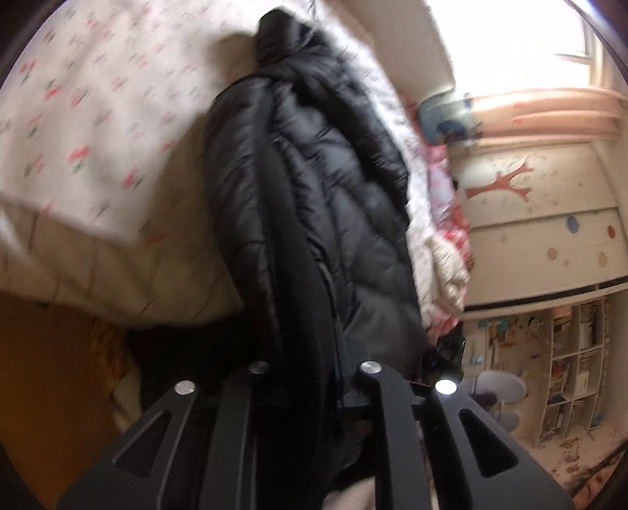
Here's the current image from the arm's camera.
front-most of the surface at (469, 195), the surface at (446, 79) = surface at (446, 79)
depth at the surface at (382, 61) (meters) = 0.934
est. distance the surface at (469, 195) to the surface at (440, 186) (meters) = 0.696
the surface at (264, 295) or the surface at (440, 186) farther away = surface at (440, 186)
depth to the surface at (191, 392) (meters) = 0.064
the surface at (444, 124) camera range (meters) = 1.194
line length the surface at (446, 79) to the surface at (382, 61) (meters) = 0.415
